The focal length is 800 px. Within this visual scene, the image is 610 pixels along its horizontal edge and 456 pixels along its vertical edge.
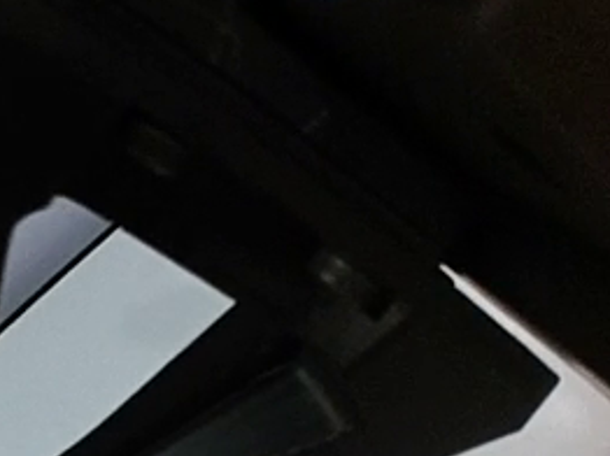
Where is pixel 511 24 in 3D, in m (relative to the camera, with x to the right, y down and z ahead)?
(0.010, -0.010, 0.037)

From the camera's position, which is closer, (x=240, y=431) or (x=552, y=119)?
(x=552, y=119)

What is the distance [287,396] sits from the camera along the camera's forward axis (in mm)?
82

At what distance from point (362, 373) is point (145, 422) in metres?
0.03

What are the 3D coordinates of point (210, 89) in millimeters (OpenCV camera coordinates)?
(-6, -9, 54)

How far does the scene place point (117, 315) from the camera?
2.029ft

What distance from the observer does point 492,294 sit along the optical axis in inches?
2.51

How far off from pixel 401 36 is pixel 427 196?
18mm

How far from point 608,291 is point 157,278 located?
613 millimetres

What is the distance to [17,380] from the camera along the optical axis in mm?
580

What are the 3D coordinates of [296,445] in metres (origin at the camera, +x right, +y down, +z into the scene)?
(-0.001, 0.021, 0.077)

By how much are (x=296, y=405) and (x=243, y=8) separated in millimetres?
43

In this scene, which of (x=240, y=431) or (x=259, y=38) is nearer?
(x=259, y=38)

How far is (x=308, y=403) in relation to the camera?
0.08 meters

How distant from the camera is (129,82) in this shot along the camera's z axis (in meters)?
0.05

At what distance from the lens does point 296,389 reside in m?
0.08

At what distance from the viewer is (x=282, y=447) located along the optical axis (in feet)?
0.26

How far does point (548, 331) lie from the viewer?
58mm
